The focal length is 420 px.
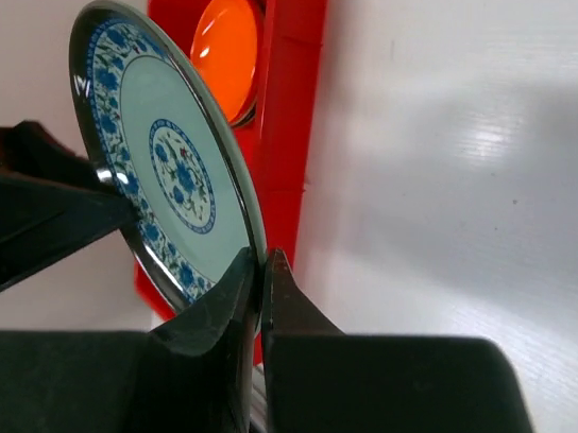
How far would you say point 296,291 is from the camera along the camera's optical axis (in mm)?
101

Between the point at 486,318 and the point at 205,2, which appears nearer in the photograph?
the point at 486,318

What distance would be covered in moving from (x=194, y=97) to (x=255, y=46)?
1.057 feet

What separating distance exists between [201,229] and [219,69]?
34.6 centimetres

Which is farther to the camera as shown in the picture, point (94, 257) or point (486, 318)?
point (94, 257)

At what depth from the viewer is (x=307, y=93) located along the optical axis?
40.8 cm

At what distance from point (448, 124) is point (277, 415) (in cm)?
32.1

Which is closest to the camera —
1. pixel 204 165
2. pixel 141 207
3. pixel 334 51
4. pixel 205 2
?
pixel 204 165

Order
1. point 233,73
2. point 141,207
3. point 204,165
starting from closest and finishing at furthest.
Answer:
point 204,165 → point 141,207 → point 233,73

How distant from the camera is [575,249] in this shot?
258mm

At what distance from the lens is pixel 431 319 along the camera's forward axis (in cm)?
33.7

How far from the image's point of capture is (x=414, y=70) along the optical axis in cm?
33.5

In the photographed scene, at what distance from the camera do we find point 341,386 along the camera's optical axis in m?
0.032

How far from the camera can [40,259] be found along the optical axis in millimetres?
223

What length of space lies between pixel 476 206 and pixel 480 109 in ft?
0.227

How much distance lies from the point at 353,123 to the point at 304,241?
0.444 feet

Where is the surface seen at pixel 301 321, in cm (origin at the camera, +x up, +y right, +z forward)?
(-2.1, 0.2, 8.3)

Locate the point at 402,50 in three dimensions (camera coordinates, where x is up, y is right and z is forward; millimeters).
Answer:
(138, 94, 342)

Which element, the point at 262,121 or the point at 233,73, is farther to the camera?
the point at 233,73

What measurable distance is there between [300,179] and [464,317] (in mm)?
203

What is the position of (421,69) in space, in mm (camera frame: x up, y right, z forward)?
(117, 105, 330)

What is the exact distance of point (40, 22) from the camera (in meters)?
0.540

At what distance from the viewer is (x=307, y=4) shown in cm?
37.6
